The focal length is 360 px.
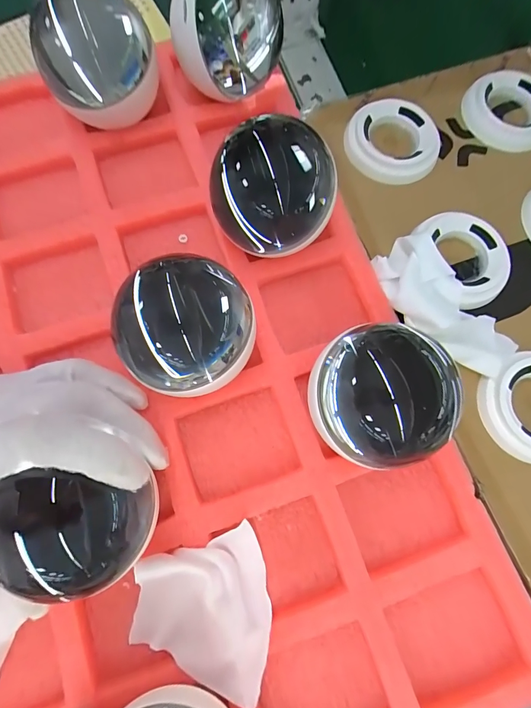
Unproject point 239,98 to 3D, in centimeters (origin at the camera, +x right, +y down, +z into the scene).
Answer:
(-2.0, -19.5, 28.2)

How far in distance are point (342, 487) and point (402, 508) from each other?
0.038 m

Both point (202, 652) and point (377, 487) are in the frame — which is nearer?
point (202, 652)

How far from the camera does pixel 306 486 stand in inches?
8.17

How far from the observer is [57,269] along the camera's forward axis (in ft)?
0.815

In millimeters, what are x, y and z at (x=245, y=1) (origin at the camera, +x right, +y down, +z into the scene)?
(-11, -193, 205)

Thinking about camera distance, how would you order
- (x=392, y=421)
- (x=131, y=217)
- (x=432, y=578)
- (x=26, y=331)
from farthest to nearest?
1. (x=131, y=217)
2. (x=26, y=331)
3. (x=432, y=578)
4. (x=392, y=421)

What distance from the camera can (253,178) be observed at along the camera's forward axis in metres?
0.209

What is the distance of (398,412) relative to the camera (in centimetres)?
17.4

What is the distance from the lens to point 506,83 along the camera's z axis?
30.3 centimetres

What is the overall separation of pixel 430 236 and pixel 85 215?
0.793ft

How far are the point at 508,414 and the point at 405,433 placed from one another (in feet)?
0.322

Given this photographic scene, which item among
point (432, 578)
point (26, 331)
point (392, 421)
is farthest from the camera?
point (26, 331)

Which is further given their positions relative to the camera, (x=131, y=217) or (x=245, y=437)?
(x=131, y=217)

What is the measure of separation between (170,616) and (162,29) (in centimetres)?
50.2

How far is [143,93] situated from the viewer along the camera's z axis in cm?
25.3

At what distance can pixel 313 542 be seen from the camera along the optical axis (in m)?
0.207

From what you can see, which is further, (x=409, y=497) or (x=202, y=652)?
(x=409, y=497)

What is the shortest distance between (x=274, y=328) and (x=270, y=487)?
10.2cm

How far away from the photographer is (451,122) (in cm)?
30.2

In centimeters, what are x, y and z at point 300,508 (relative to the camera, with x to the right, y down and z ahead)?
(2.1, 9.3, 21.0)

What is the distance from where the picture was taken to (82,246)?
25.1cm

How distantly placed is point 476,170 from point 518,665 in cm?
33.1
